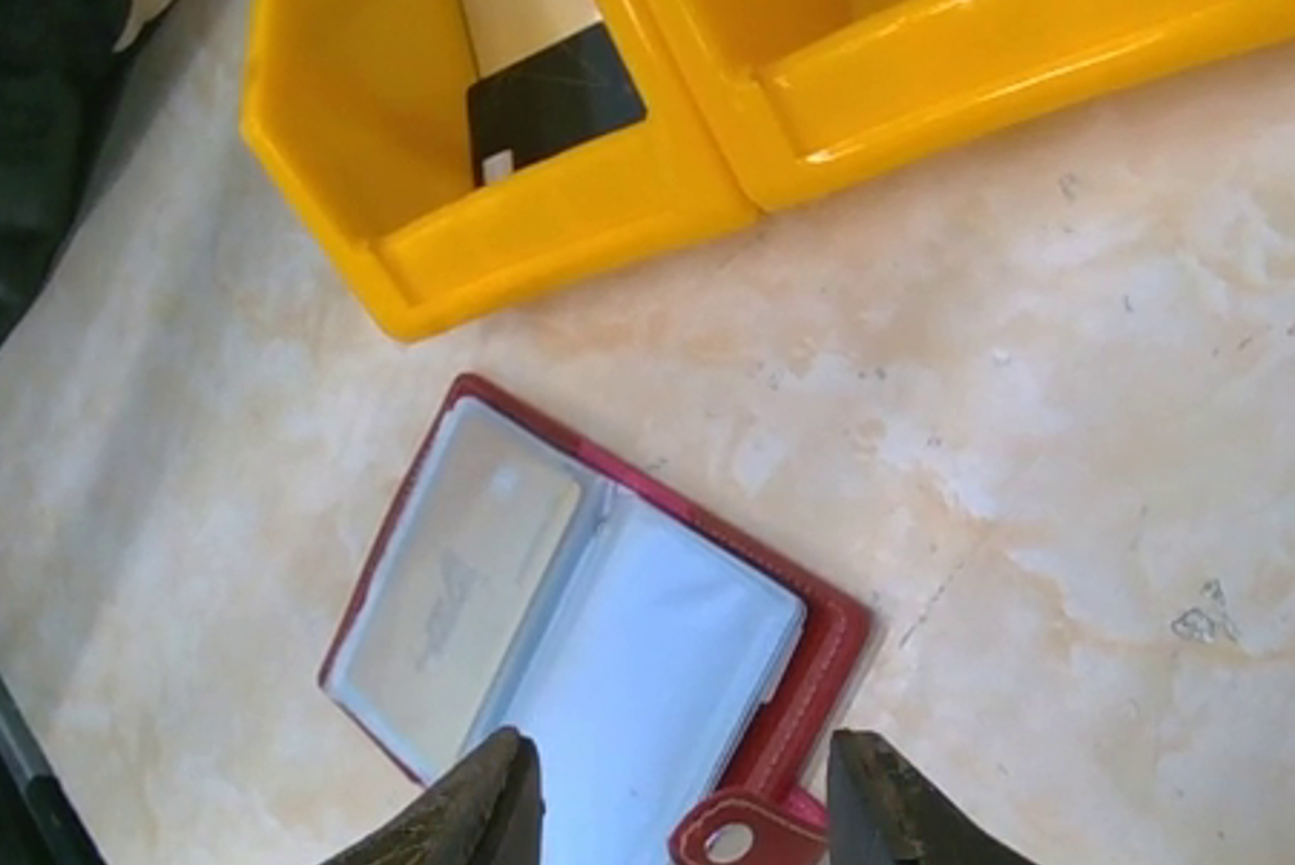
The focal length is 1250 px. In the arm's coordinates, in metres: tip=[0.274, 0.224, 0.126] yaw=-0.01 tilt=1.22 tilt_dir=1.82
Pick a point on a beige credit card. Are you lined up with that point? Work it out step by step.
Beige credit card: at (495, 498)
Where the gripper would land if lowered straight down: (1042, 814)
Error right in the picture: about -0.140 m
Error up in the picture: about 0.089 m
Picture right, in the arm's axes = (cos(yaw), sin(yaw)) = (cos(-0.01), sin(-0.01)) = (1.000, -0.010)
Picture up, in the arm's axes = (-sin(yaw), cos(yaw)) = (0.010, 1.000)
Move = error right * picture right + error up * picture up = -0.140 * (1.000, -0.010) + 0.089 * (0.010, 1.000) = (-0.139, 0.090) m
Goal = tip + move = (0.274, 0.224) + (-0.139, 0.090) = (0.135, 0.314) m
Distance to move = sqrt((-0.139)^2 + 0.090^2) = 0.166 m
Lined up (within 0.02 m)? 0.166 >= 0.02, so no
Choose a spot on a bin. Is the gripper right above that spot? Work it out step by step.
Bin: at (446, 248)
Where the gripper would land if lowered straight down: (1042, 814)
Error right in the picture: about -0.125 m
Error up in the picture: about 0.142 m
Picture right, in the arm's axes = (cos(yaw), sin(yaw)) = (cos(-0.01), sin(-0.01)) = (1.000, -0.010)
Picture up, in the arm's axes = (-sin(yaw), cos(yaw)) = (0.010, 1.000)
Move = error right * picture right + error up * picture up = -0.125 * (1.000, -0.010) + 0.142 * (0.010, 1.000) = (-0.124, 0.143) m
Goal = tip + move = (0.274, 0.224) + (-0.124, 0.143) = (0.150, 0.367) m
Distance to move = sqrt((-0.124)^2 + 0.143^2) = 0.189 m
Lined up (within 0.02 m)? 0.189 >= 0.02, so no
